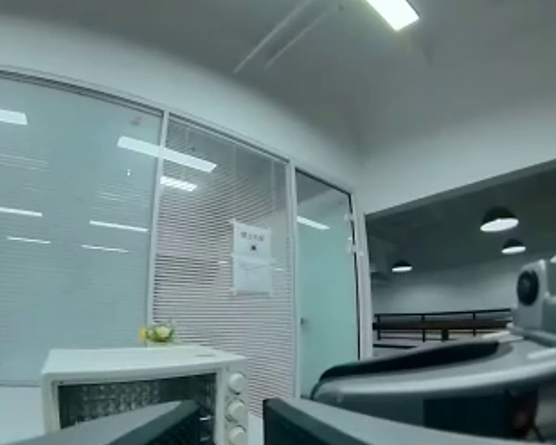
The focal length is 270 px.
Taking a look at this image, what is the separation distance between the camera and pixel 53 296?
3.137ft

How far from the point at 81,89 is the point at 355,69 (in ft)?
8.81

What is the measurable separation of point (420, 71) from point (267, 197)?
230.7cm

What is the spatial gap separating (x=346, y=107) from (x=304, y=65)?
78.0 centimetres

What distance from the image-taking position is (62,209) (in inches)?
42.76

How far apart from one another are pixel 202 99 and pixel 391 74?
2.30 m

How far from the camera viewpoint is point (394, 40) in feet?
8.31

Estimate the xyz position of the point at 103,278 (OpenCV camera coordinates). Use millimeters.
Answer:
(-860, 264, 1144)

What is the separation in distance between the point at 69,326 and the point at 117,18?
2130mm

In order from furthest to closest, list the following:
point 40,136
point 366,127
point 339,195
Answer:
point 366,127 > point 339,195 > point 40,136

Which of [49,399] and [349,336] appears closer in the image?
[49,399]

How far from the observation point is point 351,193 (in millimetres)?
2863

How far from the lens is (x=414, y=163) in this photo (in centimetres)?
264.2

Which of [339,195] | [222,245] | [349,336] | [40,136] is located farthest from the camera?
[339,195]

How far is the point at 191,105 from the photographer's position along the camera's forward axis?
1804 millimetres

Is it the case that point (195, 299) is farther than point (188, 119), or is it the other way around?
point (188, 119)

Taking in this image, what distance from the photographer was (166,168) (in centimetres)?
154.8

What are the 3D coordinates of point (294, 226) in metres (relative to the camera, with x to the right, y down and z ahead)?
(0.129, 0.027, 2.155)

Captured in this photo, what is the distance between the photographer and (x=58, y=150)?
113.7cm

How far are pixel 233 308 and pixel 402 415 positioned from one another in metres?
1.63

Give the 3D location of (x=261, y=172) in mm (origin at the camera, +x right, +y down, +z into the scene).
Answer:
(-118, -388, 2083)

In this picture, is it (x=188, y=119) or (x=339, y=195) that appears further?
(x=339, y=195)

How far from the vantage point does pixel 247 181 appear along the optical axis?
1.96 metres
